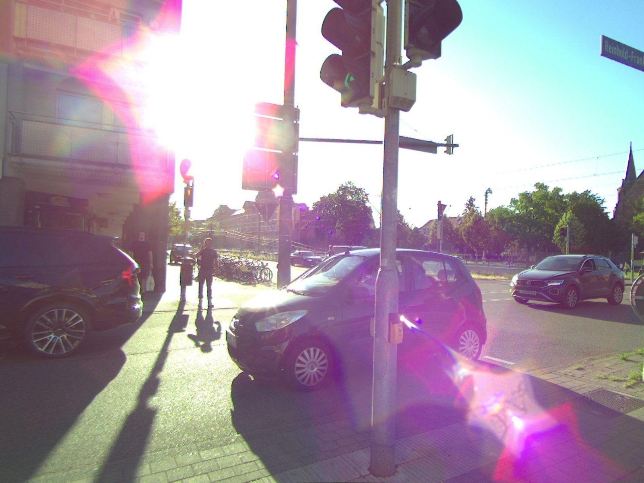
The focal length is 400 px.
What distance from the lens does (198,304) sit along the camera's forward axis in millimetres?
10906

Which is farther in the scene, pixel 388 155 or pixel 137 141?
pixel 137 141

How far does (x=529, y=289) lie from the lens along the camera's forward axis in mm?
12014

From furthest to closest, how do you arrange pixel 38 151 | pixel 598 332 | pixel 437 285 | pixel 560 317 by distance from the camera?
pixel 38 151 > pixel 560 317 > pixel 598 332 > pixel 437 285

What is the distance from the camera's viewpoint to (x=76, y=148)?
36.1ft

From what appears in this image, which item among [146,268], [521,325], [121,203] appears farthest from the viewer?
[121,203]

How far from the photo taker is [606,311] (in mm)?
10049

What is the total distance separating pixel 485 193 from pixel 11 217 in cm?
6490

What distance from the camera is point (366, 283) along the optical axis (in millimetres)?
2594

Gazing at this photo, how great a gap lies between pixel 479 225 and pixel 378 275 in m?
60.3

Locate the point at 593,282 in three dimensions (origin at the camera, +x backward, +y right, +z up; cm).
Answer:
(-1177, 837, -123)

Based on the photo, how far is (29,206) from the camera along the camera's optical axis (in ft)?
45.8

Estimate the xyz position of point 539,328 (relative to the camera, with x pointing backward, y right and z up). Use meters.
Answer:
(-7.80, 4.44, -1.70)

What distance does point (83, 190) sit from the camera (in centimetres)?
1409

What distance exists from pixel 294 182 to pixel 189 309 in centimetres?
718

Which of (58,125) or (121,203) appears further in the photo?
(121,203)

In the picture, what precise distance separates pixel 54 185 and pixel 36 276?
30.7 feet

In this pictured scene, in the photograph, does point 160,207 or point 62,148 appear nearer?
point 62,148

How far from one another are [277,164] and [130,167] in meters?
5.32

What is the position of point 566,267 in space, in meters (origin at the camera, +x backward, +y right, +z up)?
(-11.85, 7.59, -0.78)

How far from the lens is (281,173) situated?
14770 mm

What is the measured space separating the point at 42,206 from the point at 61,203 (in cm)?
91

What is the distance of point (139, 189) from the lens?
13.1 m
